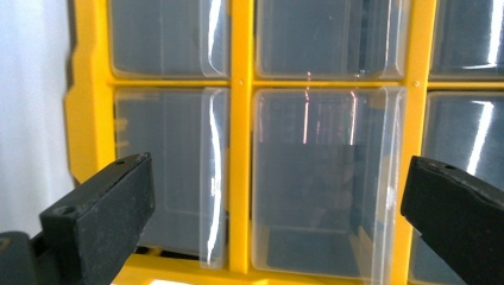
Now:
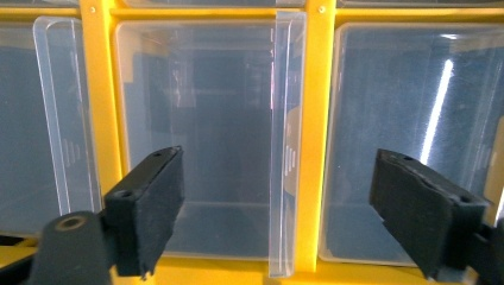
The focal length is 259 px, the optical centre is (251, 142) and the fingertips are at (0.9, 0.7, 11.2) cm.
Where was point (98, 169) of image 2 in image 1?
[231, 198]
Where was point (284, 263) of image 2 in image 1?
[380, 282]
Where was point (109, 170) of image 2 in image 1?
[239, 199]
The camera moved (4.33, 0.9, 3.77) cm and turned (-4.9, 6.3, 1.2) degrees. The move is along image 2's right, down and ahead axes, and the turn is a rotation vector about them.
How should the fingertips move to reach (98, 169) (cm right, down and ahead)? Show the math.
Match in image 1: (231, 198)
Lens distortion: small
Without the rotation = (231, 198) rotated by (4.9, -6.3, -1.2) degrees = (203, 176)
Disparity in x = 203 - 98 = 105 px
Pixels from centre = 203 - 251 = -48 px
Depth = (focal length · move right - pixels from centre · move ahead) / disparity = (259 · 4.33 - (-48) · 3.77) / 105 = (1121.47 - (-180.96)) / 105 = 1302.43 / 105 = 12.4 cm
Right of the camera = (x - centre x) · depth / focal length = (98 - 251) · 12.4 / 259 = -7.3 cm
Down from the camera = (y - centre y) · depth / focal length = (169 - 142) · 12.4 / 259 = 1.3 cm
Offset = (right, down, depth) - fingertips = (-7.3, 1.3, 12.4) - (0.9, 0.7, 11.2) = (-8.2, 0.6, 1.2) cm
Between the fingers? no
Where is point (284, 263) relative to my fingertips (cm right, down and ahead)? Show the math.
Match in image 1: (380, 282)
Lens distortion: small
Without the rotation = (380, 282) rotated by (4.9, -6.3, -1.2) degrees = (344, 247)
Disparity in x = 344 - 284 = 60 px
Pixels from centre = 344 - 251 = 93 px
Depth = (focal length · move right - pixels from centre · move ahead) / disparity = (259 · 4.33 - 93 · 3.77) / 60 = (1121.47 - 350.61) / 60 = 770.86 / 60 = 12.8 cm
Right of the camera = (x - centre x) · depth / focal length = (284 - 251) · 12.8 / 259 = 1.6 cm
Down from the camera = (y - centre y) · depth / focal length = (263 - 142) · 12.8 / 259 = 6.0 cm
Offset = (right, down, depth) - fingertips = (1.6, 6.0, 12.8) - (0.9, 0.7, 11.2) = (0.7, 5.3, 1.6) cm
Between the fingers? no
